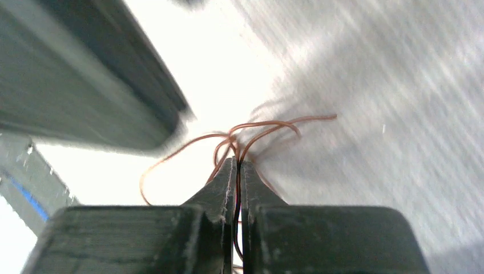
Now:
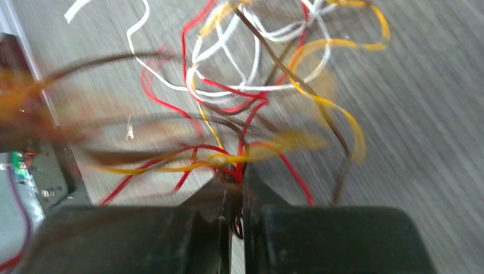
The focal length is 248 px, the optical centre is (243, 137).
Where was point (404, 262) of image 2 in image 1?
on the gripper
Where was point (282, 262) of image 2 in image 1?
on the gripper
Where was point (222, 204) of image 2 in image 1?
on the gripper
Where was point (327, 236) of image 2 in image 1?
on the gripper
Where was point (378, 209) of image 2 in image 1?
on the gripper
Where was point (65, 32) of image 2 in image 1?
out of view
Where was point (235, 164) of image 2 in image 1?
on the gripper
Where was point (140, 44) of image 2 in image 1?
out of view
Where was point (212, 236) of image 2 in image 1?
on the gripper
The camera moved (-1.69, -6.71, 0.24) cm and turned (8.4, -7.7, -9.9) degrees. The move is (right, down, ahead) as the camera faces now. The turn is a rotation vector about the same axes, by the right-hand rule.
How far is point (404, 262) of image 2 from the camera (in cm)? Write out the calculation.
Match in image 1: it moves with the camera, so can't triangulate
Depth ≈ 3.0 cm
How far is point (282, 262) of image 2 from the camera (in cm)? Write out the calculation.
Match in image 1: it moves with the camera, so can't triangulate
Depth ≈ 3.0 cm
